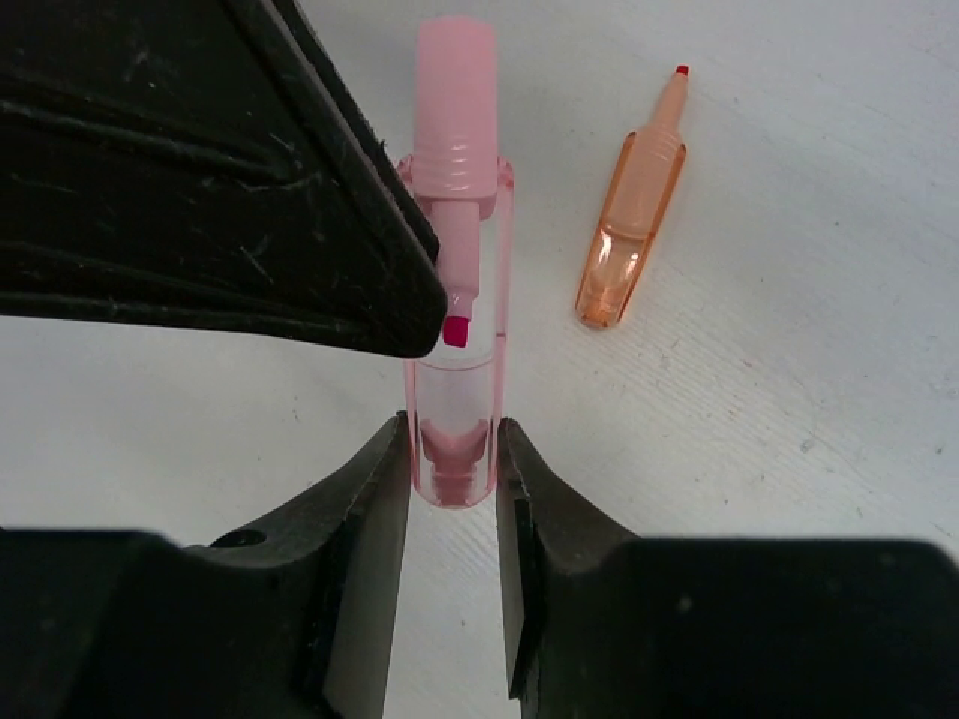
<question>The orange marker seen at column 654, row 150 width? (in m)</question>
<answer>About 0.025 m.</answer>
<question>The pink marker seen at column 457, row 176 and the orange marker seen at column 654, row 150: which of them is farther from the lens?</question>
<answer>The orange marker lies farther out.</answer>
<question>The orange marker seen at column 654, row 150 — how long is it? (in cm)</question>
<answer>11.9 cm end to end.</answer>
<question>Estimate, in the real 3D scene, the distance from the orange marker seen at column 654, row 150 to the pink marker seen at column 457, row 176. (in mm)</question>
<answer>The distance is about 152 mm.</answer>
